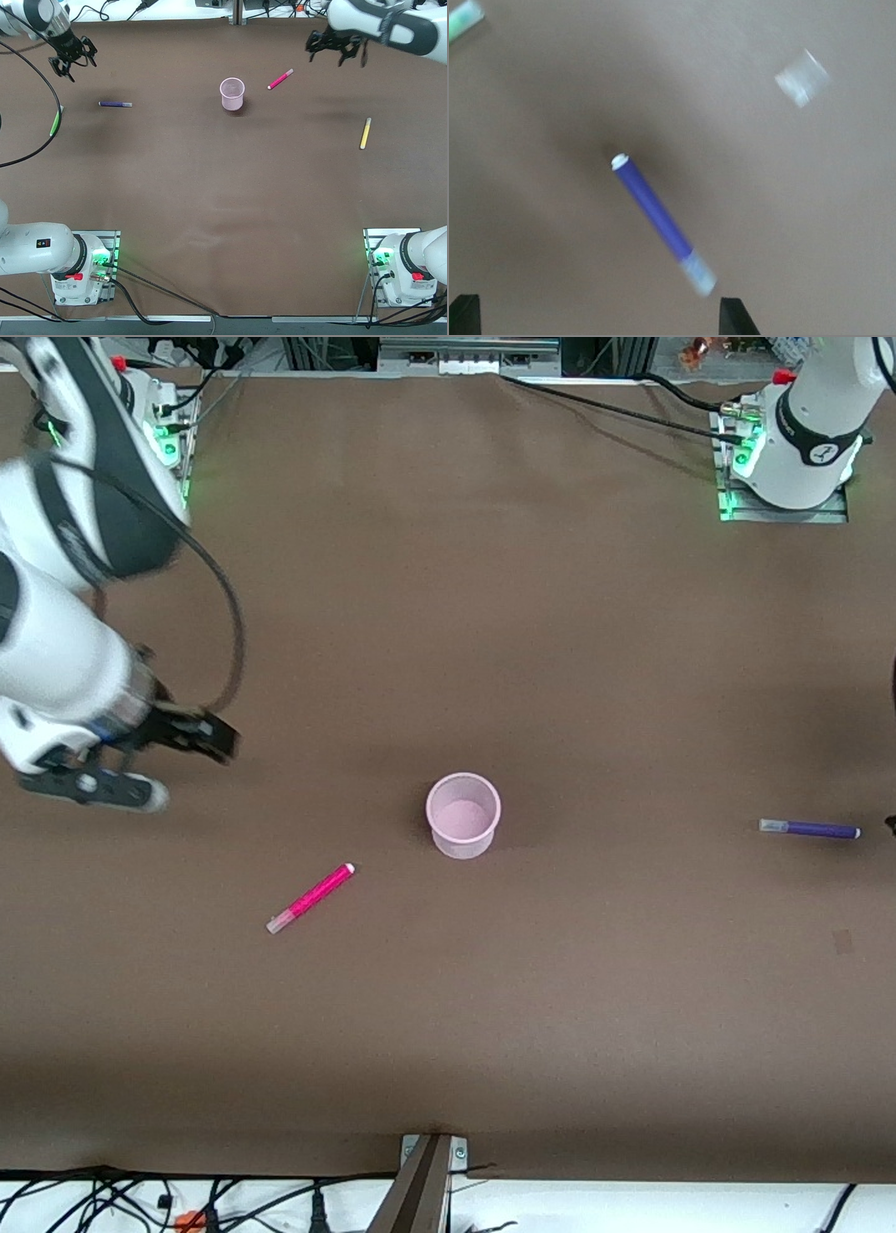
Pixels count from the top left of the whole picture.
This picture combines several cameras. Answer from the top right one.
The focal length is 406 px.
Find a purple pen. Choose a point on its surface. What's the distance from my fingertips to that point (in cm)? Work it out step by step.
Where the fingertips would meet: pixel (601, 305), depth ≈ 16.4 cm
Purple pen: pixel (662, 222), depth ≈ 32.3 cm
Forward = object depth - fingertip depth = 32.3 - 16.4 = 15.9 cm
Right of the fingertips ≈ 3.9 cm
Down from the fingertips ≈ -0.6 cm
Distance = √(forward² + right² + down²) = √(15.9² + 3.9² + (-0.6)²) = 16.4 cm
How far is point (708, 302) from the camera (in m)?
0.339
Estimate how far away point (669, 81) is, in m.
0.296
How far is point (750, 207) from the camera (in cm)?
31.4
